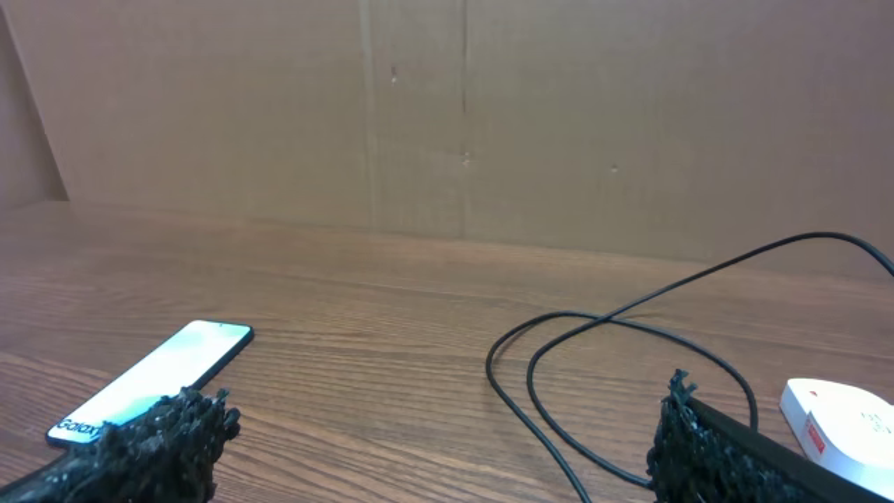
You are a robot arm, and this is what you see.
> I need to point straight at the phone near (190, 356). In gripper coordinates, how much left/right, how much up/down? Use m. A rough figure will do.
left by 0.23 m; down by 0.19 m
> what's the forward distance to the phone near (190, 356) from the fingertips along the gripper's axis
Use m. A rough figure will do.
about 0.26 m
